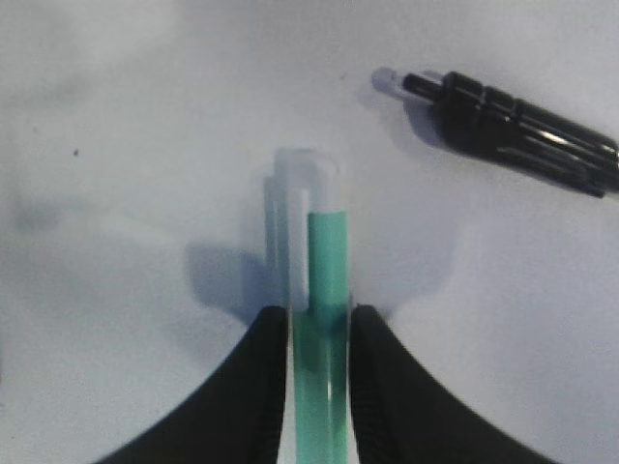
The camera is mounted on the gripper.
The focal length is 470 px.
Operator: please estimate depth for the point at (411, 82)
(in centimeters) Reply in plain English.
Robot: About 10.9cm.
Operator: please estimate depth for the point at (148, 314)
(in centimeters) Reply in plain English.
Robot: About 12.2cm.
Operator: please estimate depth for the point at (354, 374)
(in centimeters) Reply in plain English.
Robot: About 10.8cm.
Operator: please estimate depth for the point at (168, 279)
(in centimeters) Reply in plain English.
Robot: About 12.1cm.
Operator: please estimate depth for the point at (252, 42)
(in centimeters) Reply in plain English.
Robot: About 11.0cm.
